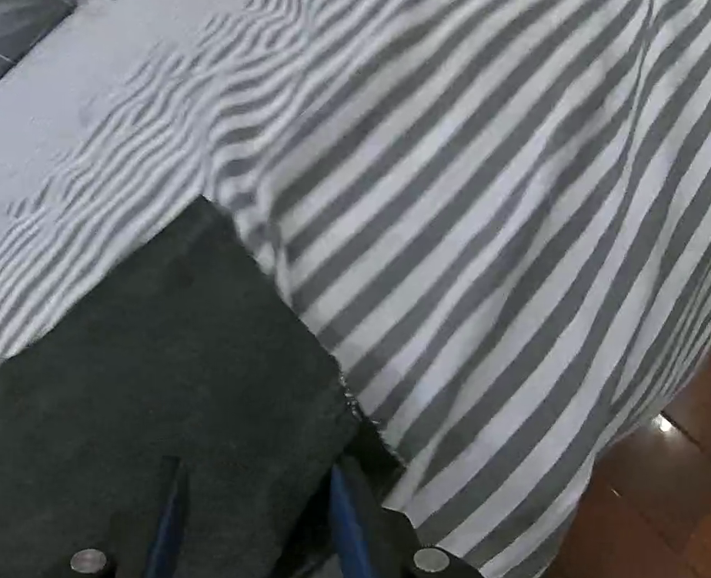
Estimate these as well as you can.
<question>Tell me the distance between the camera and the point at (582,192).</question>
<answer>~5.9 inches</answer>
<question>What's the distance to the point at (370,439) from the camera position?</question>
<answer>~5.1 inches</answer>
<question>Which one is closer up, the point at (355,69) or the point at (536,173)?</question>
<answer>the point at (536,173)</answer>
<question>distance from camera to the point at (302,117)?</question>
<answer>~8.2 inches</answer>
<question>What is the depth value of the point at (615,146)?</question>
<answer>~6.0 inches</answer>
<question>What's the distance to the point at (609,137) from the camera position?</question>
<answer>~6.1 inches</answer>
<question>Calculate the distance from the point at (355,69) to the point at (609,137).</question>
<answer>~4.8 inches</answer>
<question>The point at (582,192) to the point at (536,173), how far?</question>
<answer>~0.7 inches</answer>
